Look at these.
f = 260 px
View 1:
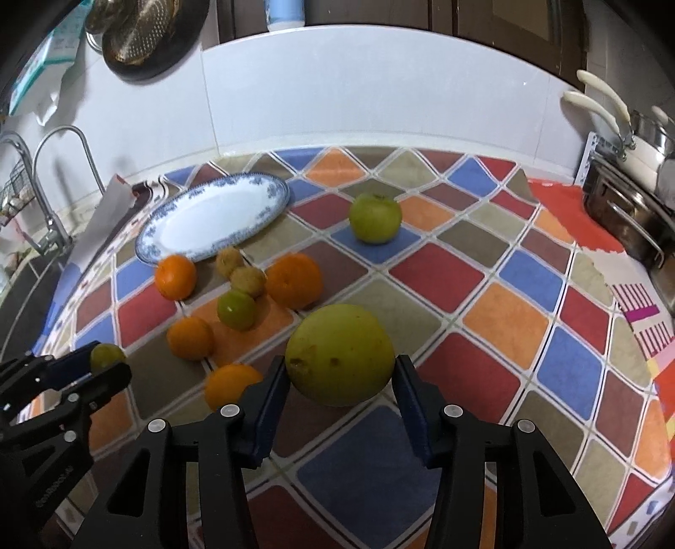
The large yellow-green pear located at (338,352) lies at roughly 93 millimeters from the camera.
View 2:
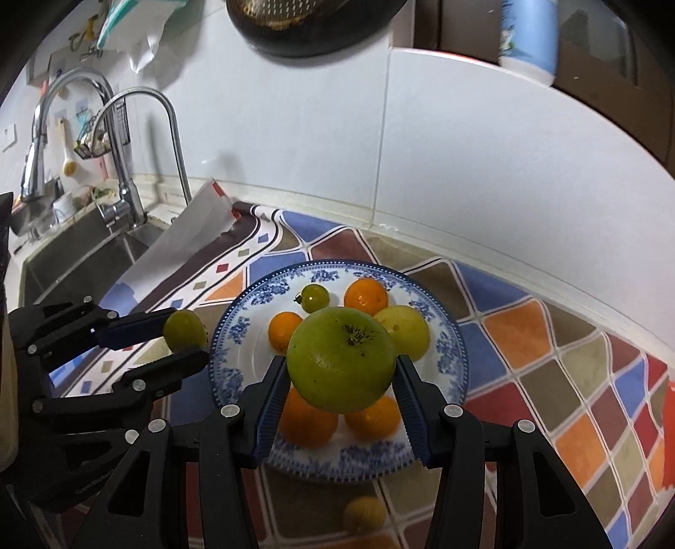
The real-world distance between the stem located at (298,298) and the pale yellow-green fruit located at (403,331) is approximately 101 millimeters.
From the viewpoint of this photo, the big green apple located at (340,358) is 99 millimeters away.
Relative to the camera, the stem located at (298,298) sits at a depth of 234 millimeters.
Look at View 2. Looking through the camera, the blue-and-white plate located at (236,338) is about 208 millimeters away.
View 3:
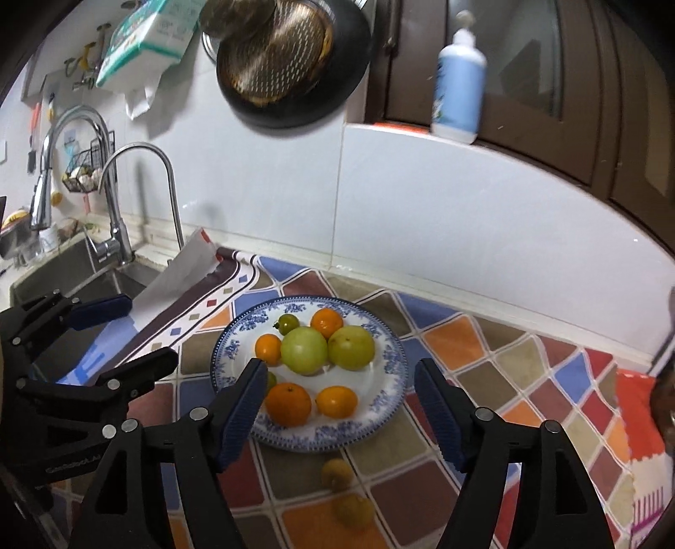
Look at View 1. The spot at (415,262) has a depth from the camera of 226 millimeters.
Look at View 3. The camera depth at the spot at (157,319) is 307 millimeters.
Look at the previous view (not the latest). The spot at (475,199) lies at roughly 220 millimeters from the camera.
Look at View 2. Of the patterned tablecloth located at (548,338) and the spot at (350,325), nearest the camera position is the spot at (350,325).
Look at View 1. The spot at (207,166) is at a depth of 355 millimeters.
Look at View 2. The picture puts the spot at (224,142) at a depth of 312 millimeters.
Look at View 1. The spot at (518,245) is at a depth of 244 millimeters.
